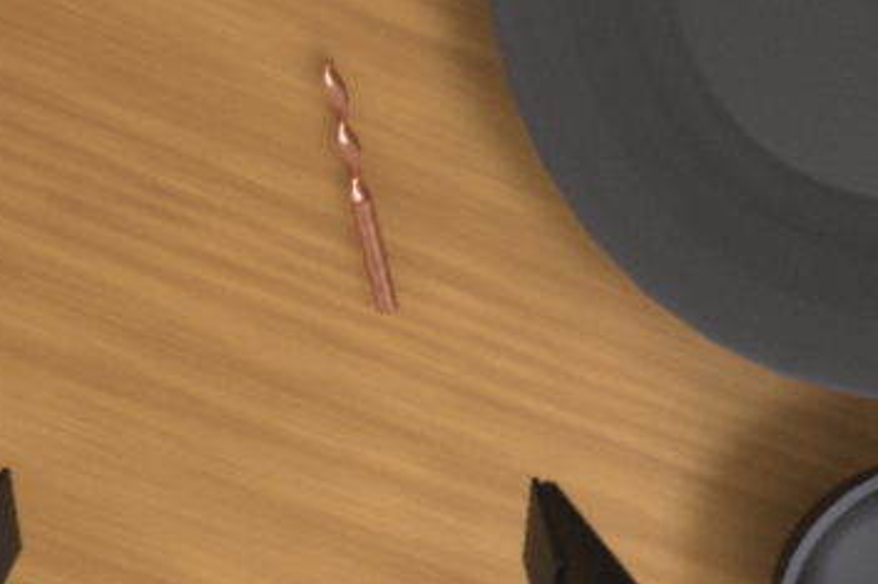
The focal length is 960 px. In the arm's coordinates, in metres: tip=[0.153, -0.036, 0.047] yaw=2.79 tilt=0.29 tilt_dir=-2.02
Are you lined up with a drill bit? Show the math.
Drill bit: at (359, 195)
Going straight down, the gripper lands at: (300, 333)
Offset right in the picture ≈ 0.015 m
Offset up in the picture ≈ 0.037 m
Picture right, in the arm's axes = (cos(yaw), sin(yaw)) = (cos(2.79), sin(2.79)) = (-0.939, 0.344)
Picture up, in the arm's axes = (-sin(yaw), cos(yaw)) = (-0.344, -0.939)
Move = offset right × picture right + offset up × picture up = 0.015 × (-0.939, 0.344) + 0.037 × (-0.344, -0.939) = (-0.027, -0.030) m
Target = tip + move = (0.153, -0.036) + (-0.027, -0.030) = (0.126, -0.066) m
Length of the move = √((-0.027)² + (-0.030)²) = 0.040 m
Lined up (within 0.02 m)? 0.040 ≥ 0.02, so no
